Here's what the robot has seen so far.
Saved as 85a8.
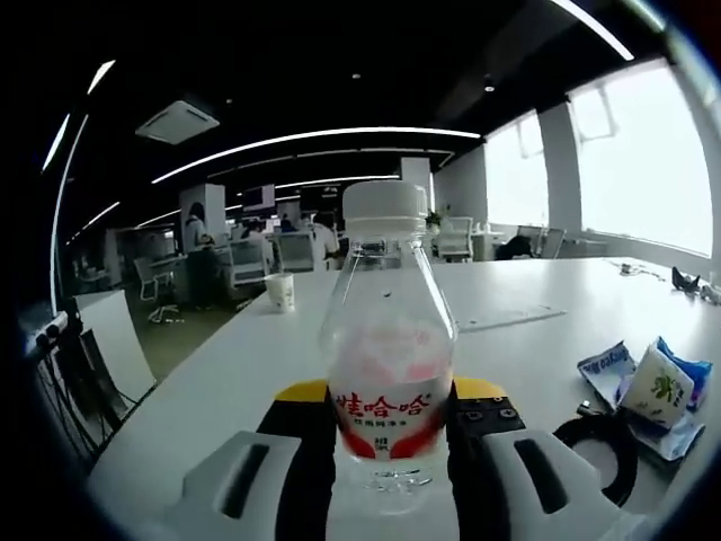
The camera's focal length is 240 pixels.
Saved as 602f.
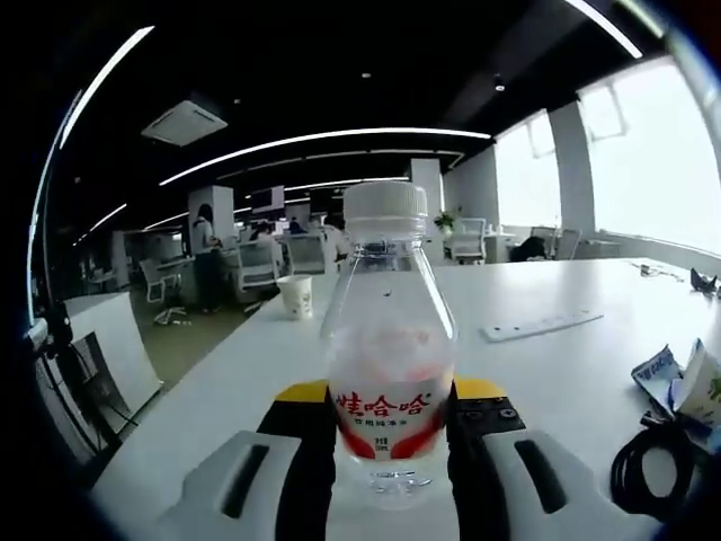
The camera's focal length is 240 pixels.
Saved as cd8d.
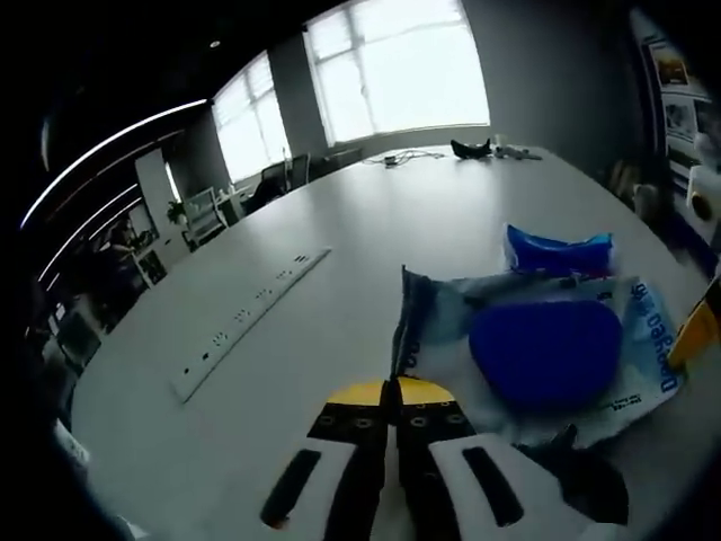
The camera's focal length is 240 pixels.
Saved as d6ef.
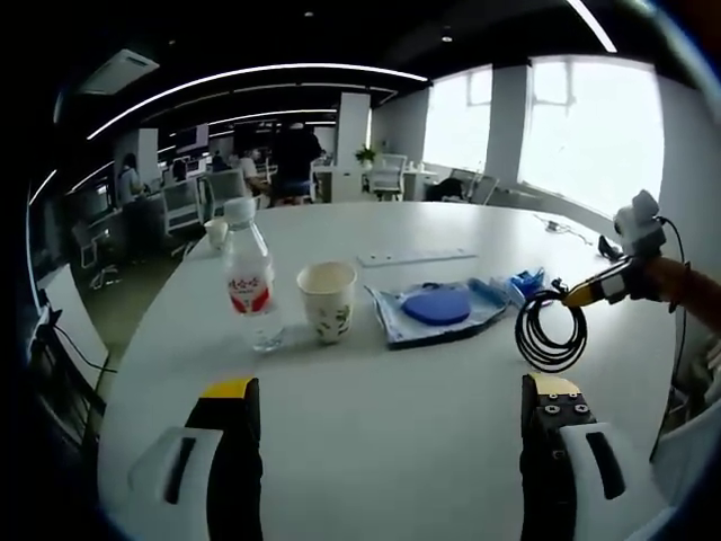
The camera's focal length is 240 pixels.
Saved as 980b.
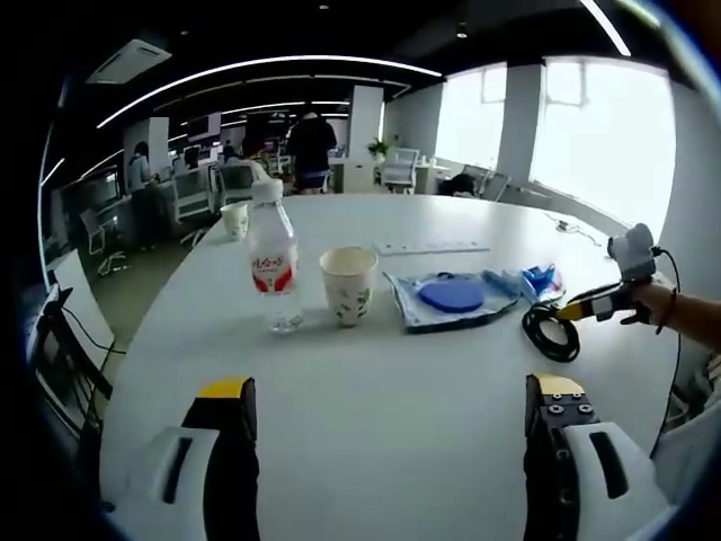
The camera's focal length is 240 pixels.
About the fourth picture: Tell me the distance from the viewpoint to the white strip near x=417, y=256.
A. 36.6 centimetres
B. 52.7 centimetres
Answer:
B. 52.7 centimetres
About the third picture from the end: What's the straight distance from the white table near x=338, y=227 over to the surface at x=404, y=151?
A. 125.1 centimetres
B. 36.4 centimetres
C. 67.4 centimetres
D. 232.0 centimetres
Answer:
A. 125.1 centimetres
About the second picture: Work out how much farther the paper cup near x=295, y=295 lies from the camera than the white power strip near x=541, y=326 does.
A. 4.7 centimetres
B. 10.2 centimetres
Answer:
B. 10.2 centimetres
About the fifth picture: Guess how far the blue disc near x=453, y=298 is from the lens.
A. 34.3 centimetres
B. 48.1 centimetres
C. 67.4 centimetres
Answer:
A. 34.3 centimetres
